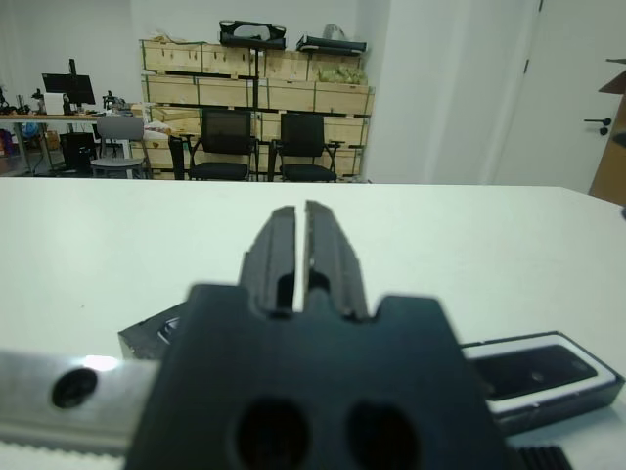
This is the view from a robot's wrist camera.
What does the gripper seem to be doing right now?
It is held over a white table with its jaws nearly closed and nothing clearly between them.
What's the camera's distance to the white door located at <573, 93>? (in feet)
6.6
Work out how far the spot at <612, 343> is from the camera's viewpoint. (in feet)
0.7
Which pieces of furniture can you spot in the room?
a white table, chairs, a desk
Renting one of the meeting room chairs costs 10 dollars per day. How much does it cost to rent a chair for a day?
10 dollars
Which is nearer to the camera, would you say: the spot at <387, 135> or the spot at <84, 113>?
spot at <387, 135>
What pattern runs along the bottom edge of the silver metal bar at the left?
a row of small teeth
What's the z-distance of the spot located at <119, 137> from the camera? (in feet)
7.7
